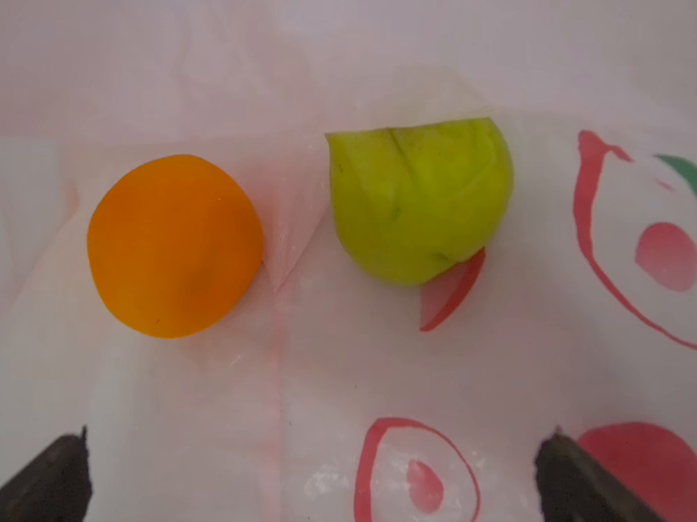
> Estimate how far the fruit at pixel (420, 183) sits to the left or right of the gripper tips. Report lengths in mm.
37 mm right.
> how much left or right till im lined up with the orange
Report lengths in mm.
54 mm left.
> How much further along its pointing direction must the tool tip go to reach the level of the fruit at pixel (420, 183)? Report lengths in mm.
Roughly 87 mm.
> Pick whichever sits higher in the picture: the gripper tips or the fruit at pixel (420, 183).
The fruit at pixel (420, 183).
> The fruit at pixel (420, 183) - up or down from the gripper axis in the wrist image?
Up.
